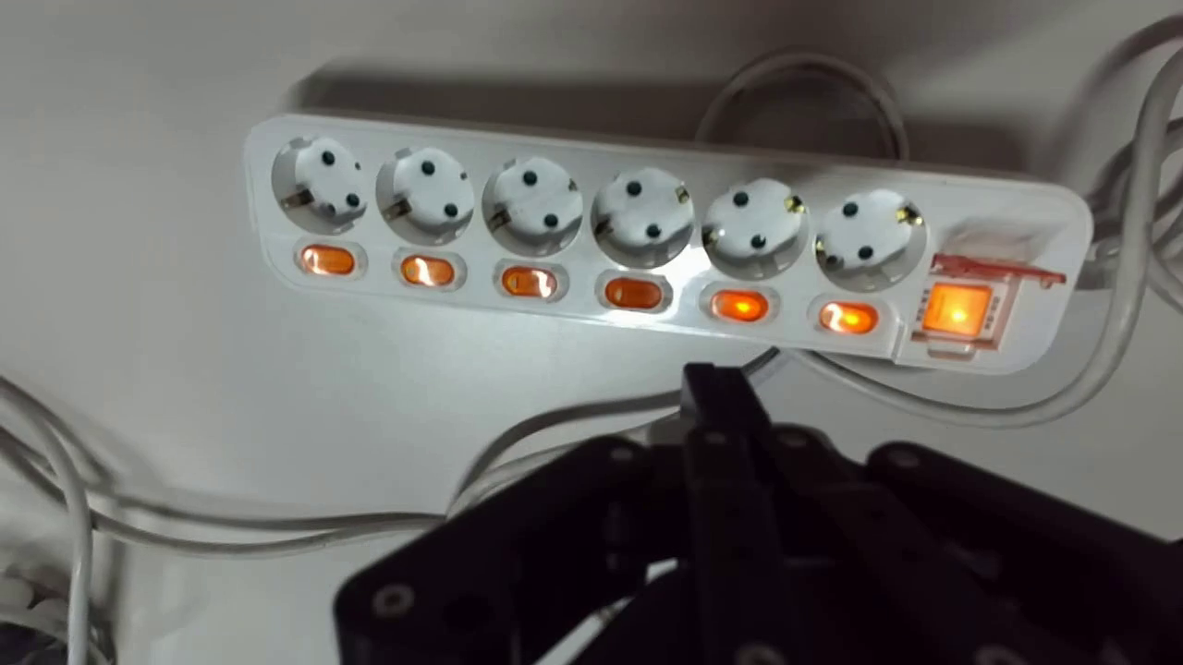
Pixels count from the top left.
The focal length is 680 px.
- The main switch is how far from the camera? Answer in m. Number only.
= 0.260
- How broad is the main switch? Answer in m. Number only.
= 0.023
